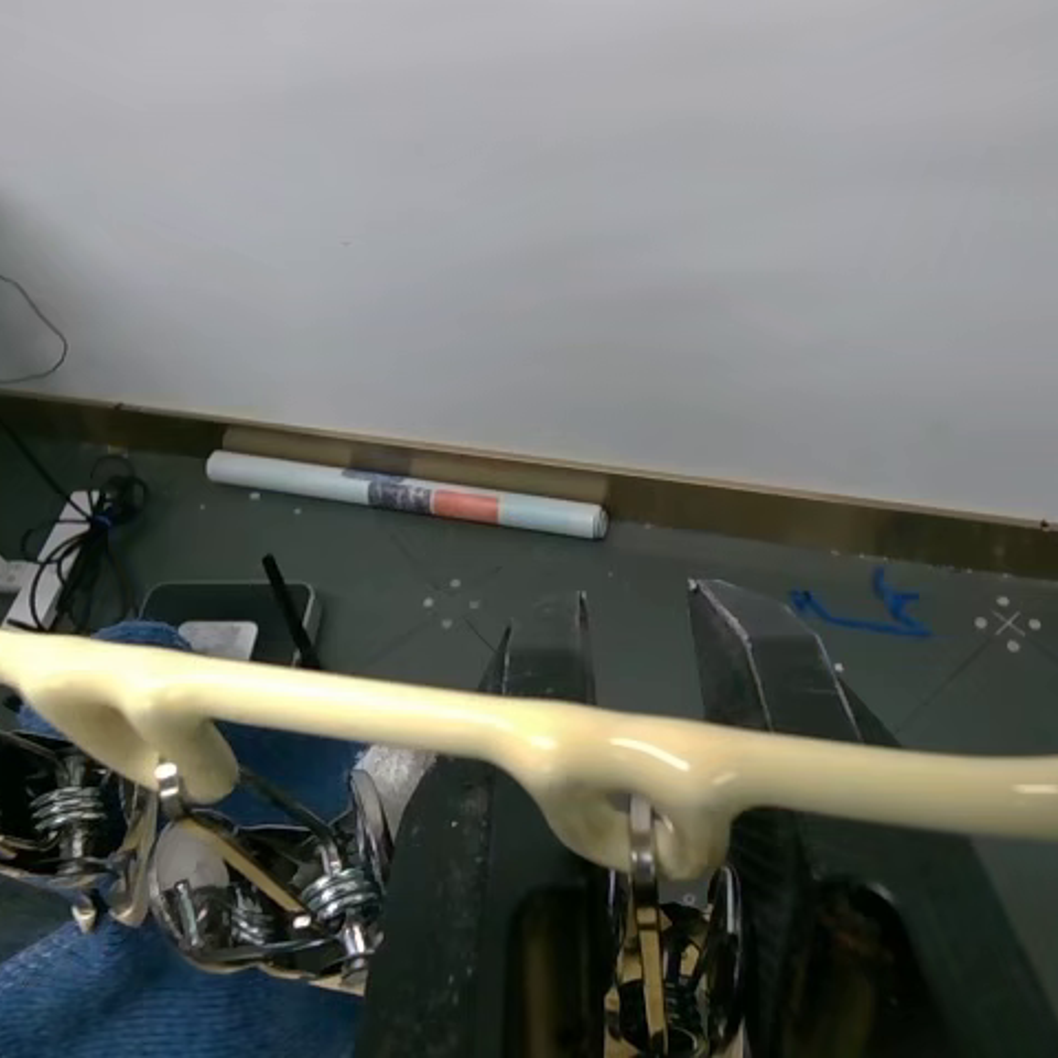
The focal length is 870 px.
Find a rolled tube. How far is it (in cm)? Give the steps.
Location: (406, 494)
Opposite edges: (205, 464), (609, 524)
Span in the image = sqrt((609 - 205)**2 + (524 - 464)**2) = 408 px
Real span ~ 59.3 cm
Depth = focal length * real span / span in the image = 870 * 59.3 / 408 = 126.4 cm
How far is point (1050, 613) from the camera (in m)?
1.02
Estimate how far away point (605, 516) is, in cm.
116.3
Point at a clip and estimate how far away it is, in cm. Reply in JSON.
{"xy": [644, 926], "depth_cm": 6.9}
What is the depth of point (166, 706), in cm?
6.0
